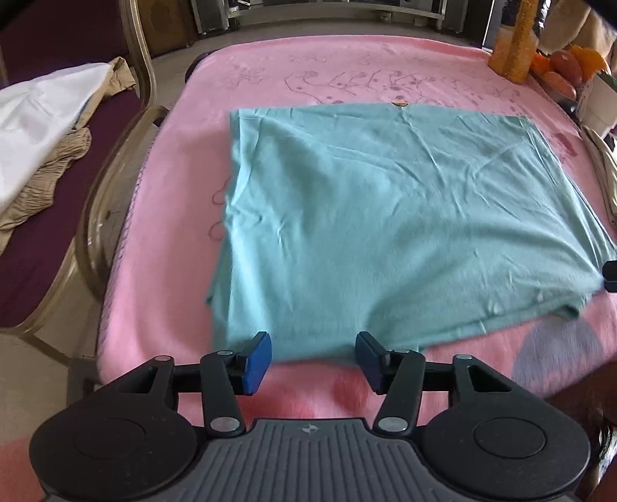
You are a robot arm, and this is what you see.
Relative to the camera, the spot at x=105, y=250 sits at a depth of 22.6 cm.
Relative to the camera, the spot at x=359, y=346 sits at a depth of 13.3 cm.
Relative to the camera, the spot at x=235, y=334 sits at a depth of 16.1 cm.
